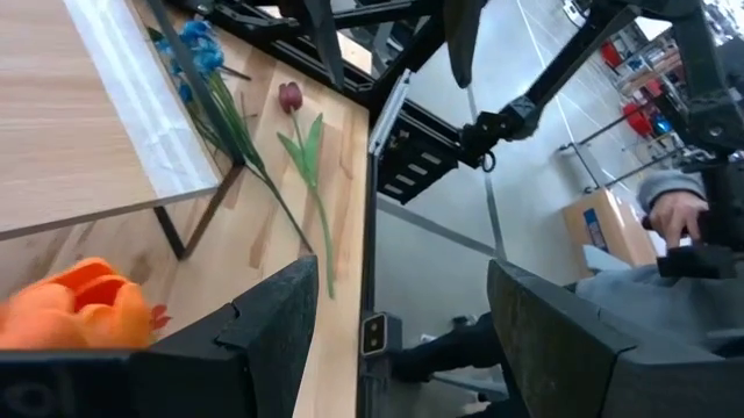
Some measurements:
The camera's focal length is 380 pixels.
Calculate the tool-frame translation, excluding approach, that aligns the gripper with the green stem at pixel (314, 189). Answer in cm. left: 9.6 cm, down: 9.7 cm
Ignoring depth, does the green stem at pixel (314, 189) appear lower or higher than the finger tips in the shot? higher
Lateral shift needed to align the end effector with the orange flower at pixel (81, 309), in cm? left: 6.6 cm
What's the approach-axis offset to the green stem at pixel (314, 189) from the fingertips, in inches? 16.3 in
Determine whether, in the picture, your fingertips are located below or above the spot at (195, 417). above
